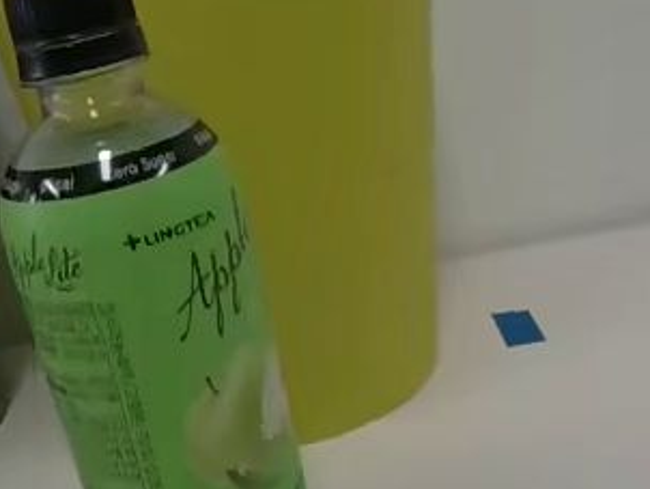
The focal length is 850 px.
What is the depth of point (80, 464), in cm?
22.9
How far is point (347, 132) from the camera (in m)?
0.32
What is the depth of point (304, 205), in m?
0.33
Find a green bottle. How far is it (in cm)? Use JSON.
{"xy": [130, 255], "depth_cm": 19.1}
